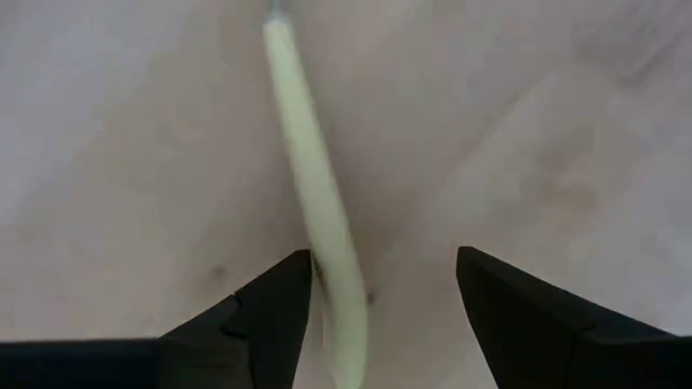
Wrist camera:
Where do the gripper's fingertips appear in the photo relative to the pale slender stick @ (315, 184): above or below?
below
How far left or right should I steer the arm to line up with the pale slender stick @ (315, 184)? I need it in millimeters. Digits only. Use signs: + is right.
-21
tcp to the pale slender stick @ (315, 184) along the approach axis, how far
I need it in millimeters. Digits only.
7
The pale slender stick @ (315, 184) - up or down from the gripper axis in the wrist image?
up
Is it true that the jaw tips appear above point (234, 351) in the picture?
yes
